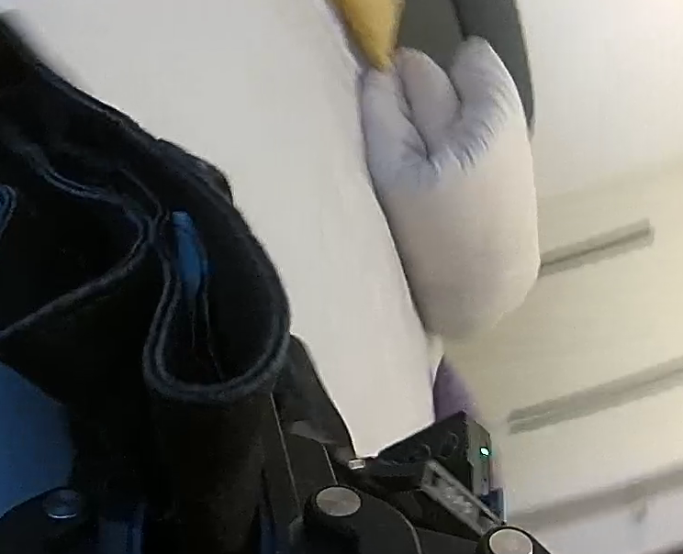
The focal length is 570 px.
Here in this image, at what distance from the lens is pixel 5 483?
19.1 centimetres

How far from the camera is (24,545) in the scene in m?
0.06

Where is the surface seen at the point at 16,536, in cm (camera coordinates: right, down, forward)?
(-4.3, 3.7, 6.5)

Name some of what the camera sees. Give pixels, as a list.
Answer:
- pants [117, 245]

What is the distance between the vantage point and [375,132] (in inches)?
61.97

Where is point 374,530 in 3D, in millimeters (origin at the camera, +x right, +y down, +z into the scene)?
(6, 36, 76)

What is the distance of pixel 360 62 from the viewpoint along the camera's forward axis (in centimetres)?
181.9

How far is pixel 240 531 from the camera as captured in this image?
8.3cm

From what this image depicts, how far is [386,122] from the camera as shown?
5.290ft

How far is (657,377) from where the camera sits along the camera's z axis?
3.06 m

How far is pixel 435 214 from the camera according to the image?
1433 millimetres
